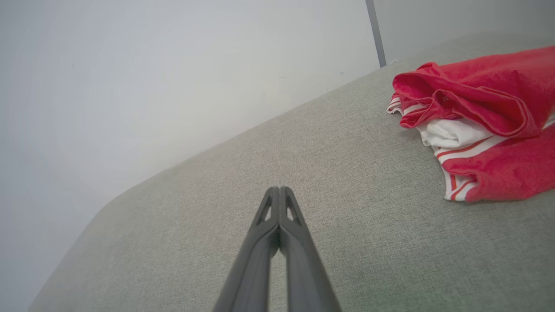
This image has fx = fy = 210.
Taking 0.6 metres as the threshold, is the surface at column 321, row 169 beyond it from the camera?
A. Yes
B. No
B
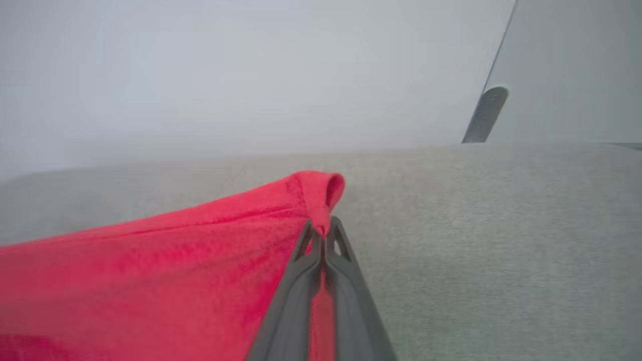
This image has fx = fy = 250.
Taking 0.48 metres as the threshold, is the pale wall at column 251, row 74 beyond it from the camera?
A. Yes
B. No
B
